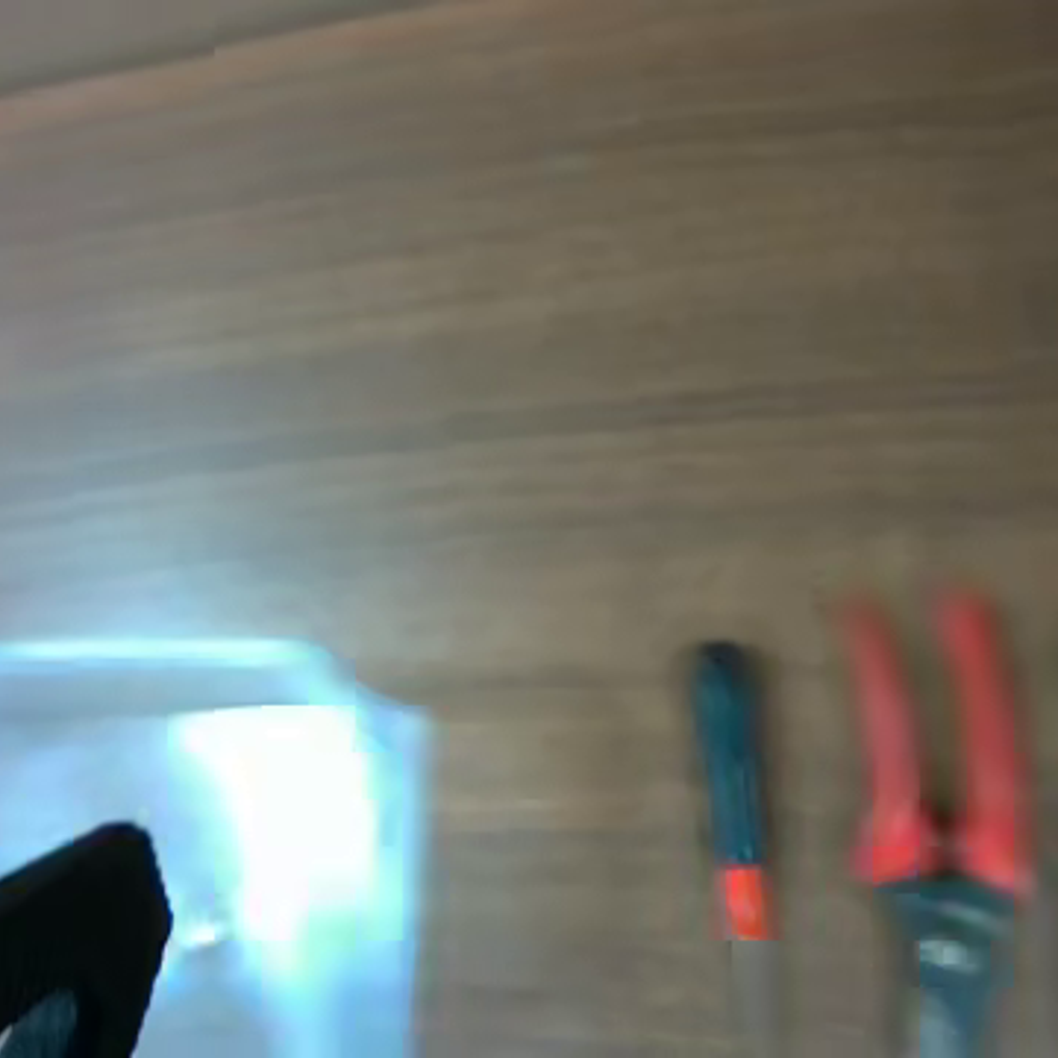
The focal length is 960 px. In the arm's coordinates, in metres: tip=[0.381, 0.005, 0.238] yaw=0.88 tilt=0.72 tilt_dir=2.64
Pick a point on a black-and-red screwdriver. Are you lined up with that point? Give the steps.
Black-and-red screwdriver: at (724, 794)
Spot straight below the gripper: (751, 821)
Gap right in the image ~ -0.008 m
Gap up in the image ~ 0.009 m
Image right, in the arm's axes = (cos(yaw), sin(yaw)) = (cos(0.88), sin(0.88)) = (0.637, 0.771)
Image up, in the arm's axes = (-sin(yaw), cos(yaw)) = (-0.771, 0.637)
Move = gap right * image right + gap up * image up = -0.008 * (0.637, 0.771) + 0.009 * (-0.771, 0.637) = (-0.012, 0.000) m
Goal = tip + move = (0.381, 0.005) + (-0.012, 0.000) = (0.369, 0.005) m
Length of the move = sqrt((-0.012)**2 + 0.000**2) = 0.012 m
Lined up (within 0.02 m)? 0.012 < 0.02, so yes
